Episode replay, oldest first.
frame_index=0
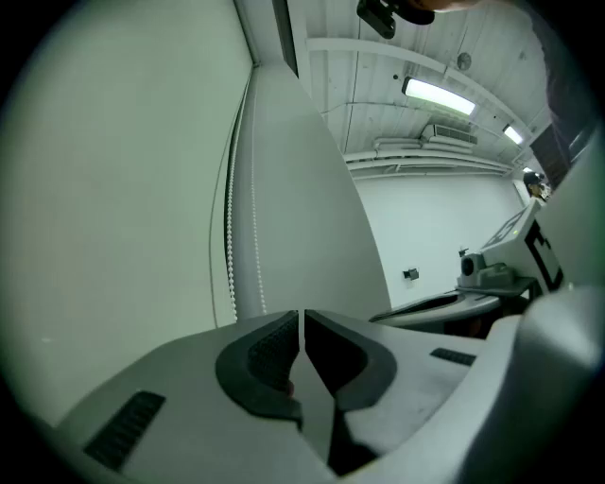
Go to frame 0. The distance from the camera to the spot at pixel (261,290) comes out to 20.0 cm.
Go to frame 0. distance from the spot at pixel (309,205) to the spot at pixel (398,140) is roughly 236.1 cm
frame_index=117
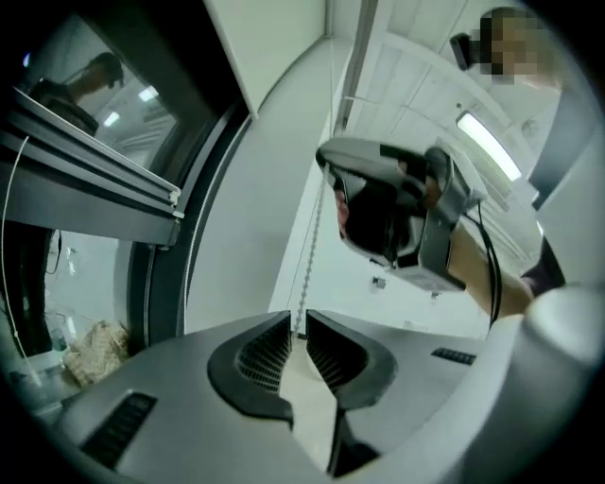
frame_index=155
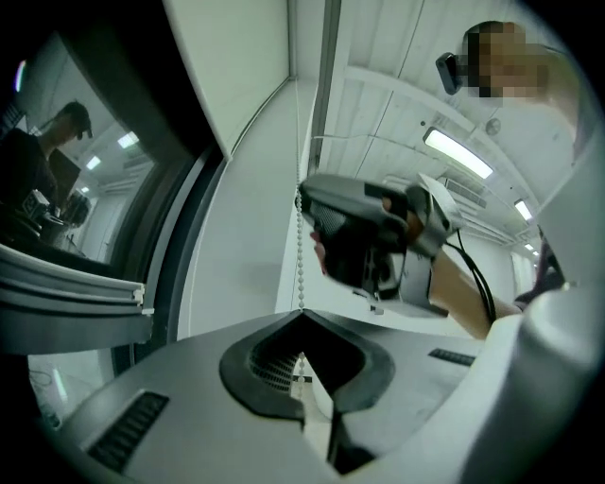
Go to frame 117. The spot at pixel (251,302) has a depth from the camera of 31.1 cm.
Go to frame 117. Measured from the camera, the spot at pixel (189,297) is 32.0 cm away.
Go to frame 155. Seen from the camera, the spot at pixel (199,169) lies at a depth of 31.0 cm.
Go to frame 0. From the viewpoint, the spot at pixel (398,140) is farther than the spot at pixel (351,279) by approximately 136.5 cm.
